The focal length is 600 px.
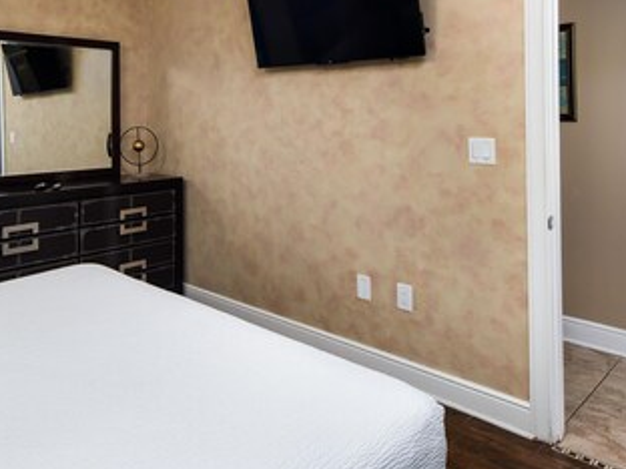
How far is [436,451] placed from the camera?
1.53m

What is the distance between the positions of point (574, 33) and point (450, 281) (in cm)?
176

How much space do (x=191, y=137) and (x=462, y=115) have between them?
6.58 feet

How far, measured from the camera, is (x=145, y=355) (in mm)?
1709

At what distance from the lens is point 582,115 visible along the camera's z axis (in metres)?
3.63

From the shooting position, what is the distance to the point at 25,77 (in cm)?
356

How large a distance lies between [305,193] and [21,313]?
1.81m

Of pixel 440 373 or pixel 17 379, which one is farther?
pixel 440 373

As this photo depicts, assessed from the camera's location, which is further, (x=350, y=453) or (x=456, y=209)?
(x=456, y=209)

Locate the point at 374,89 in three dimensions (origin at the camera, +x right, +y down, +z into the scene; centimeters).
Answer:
(30, -74, 306)

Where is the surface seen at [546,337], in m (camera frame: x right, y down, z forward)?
(0.97, 0.43, 2.65)

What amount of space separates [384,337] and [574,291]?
1329mm

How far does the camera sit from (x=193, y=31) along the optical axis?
3.92m

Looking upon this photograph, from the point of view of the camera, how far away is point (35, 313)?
201 centimetres

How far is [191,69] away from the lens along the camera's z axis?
3.98 meters

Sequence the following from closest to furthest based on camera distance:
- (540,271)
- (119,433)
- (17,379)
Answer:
1. (119,433)
2. (17,379)
3. (540,271)

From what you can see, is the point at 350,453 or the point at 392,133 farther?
the point at 392,133

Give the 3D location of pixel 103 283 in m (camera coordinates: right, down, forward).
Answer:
(-0.87, 0.20, 2.37)

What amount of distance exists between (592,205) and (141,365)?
2.95m

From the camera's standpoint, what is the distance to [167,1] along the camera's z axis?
13.3 ft

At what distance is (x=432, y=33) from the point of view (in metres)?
2.81

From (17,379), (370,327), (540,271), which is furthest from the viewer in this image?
(370,327)

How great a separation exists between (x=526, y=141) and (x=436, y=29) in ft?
2.22
